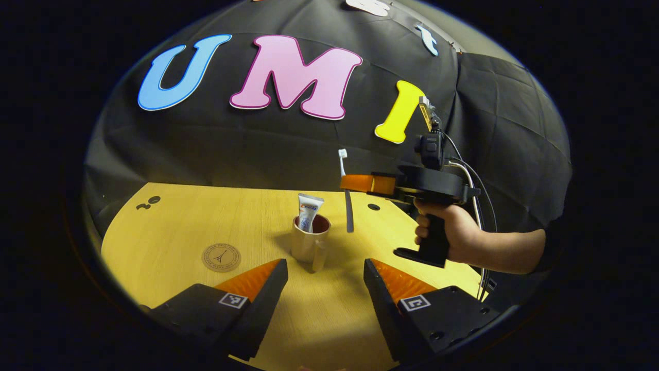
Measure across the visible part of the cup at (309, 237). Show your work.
Physical size ≈ 6.4 cm
Edges: (292, 236), (325, 239)
Size in the image = sqrt((325 - 292)^2 + (239 - 236)^2) = 33 px
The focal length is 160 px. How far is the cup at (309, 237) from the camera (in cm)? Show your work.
Distance from the camera = focal length * physical size / size in the image = 160 * 6.4 / 33 = 31.0 cm
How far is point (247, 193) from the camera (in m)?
0.521
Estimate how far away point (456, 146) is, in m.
0.675
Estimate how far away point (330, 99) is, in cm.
44.4
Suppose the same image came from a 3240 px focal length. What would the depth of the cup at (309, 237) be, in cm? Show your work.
Distance from the camera = focal length * physical size / size in the image = 3240 * 6.4 / 33 = 628.4 cm
